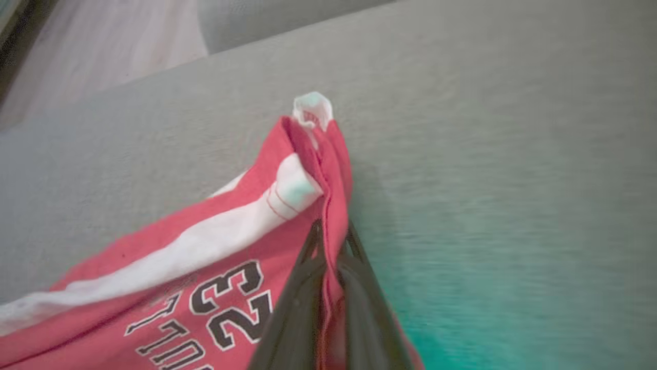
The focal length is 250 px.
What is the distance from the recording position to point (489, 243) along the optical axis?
96 millimetres

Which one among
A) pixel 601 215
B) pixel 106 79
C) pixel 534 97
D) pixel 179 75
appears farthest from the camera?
pixel 106 79

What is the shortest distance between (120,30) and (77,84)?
1.023 feet

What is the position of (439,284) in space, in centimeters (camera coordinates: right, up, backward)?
(4.2, -3.0, -9.7)

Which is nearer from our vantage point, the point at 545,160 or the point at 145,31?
the point at 545,160

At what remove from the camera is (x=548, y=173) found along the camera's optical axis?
9.7 cm

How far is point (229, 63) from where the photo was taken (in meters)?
0.187

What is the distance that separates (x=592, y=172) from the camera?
9.3cm

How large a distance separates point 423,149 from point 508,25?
86 mm

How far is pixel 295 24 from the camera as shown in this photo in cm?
29.7

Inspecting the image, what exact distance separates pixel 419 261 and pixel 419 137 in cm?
5.7

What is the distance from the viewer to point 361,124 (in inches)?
5.09

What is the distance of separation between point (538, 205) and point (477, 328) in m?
0.052

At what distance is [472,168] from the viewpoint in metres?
0.106

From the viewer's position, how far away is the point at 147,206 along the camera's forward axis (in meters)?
0.157

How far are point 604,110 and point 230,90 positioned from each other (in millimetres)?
201

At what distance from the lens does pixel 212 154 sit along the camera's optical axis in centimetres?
15.5

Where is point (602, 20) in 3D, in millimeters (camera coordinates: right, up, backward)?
(133, 90, -113)

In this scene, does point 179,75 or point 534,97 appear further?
point 179,75

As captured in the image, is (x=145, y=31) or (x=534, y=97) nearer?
(x=534, y=97)

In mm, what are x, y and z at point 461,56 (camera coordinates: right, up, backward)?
(68, 76, -127)

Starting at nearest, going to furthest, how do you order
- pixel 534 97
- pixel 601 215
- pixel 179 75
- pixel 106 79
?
pixel 601 215
pixel 534 97
pixel 179 75
pixel 106 79

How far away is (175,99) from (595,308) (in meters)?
0.263
